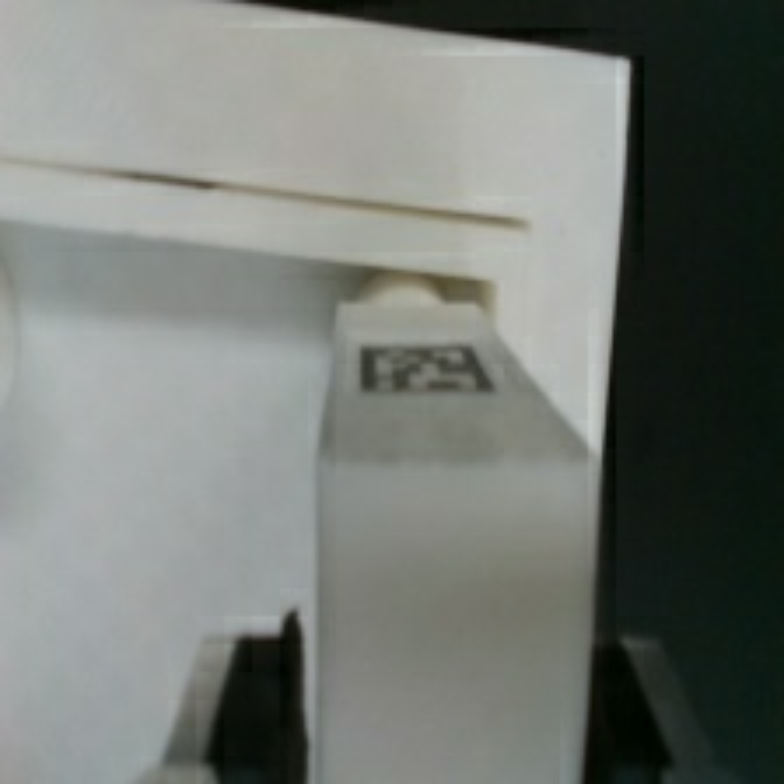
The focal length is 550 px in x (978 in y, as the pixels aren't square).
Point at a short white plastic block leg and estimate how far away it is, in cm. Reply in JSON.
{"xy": [460, 509], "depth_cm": 6.4}
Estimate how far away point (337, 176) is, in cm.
11.8
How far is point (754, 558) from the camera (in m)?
0.17
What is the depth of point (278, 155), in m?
0.12
